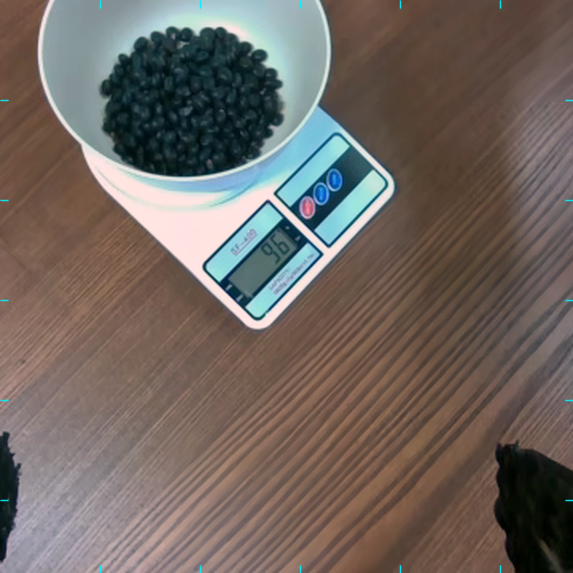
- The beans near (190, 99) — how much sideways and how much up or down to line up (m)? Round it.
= left by 0.05, then up by 0.03
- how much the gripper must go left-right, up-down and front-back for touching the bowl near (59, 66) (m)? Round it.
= left by 0.12, then up by 0.06, then forward by 0.26
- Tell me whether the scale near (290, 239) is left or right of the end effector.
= right
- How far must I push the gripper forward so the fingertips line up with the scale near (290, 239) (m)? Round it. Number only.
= 0.27
